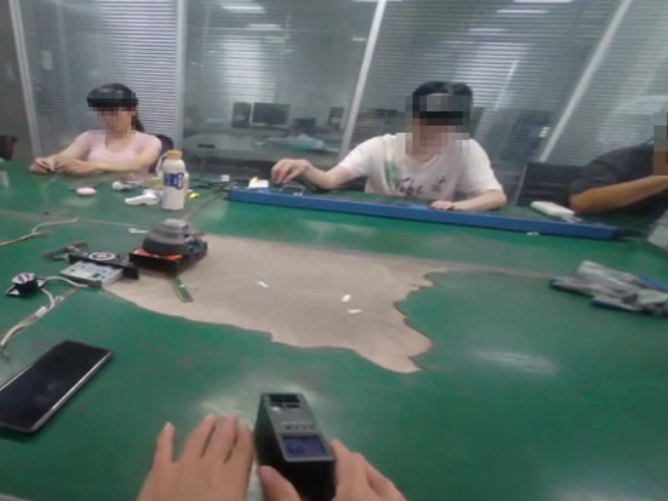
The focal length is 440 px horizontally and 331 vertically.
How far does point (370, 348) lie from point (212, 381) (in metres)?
0.25

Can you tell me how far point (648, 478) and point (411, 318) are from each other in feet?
1.19

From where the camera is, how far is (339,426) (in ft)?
1.51

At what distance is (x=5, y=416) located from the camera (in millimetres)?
350

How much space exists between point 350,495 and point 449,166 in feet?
5.93

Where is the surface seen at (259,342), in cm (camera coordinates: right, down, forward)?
(-10.3, 16.9, 60.2)

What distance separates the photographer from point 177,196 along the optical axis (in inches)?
49.09

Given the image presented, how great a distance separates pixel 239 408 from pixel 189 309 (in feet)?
0.88

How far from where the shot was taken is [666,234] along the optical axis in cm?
158.8

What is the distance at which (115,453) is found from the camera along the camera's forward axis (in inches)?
13.53

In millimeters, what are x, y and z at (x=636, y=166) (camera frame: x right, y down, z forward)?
(1130, -419, 2166)

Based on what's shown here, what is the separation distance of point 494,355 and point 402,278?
0.30 m

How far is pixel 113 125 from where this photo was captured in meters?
2.06

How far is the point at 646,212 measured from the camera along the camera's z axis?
217.6 cm

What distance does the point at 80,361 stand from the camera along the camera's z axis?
0.46 m

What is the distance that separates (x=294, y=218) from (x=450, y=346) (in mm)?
882

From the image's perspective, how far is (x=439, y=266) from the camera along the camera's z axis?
3.595ft

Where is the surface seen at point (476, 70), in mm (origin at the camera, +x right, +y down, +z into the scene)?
(1947, -3457, 7660)
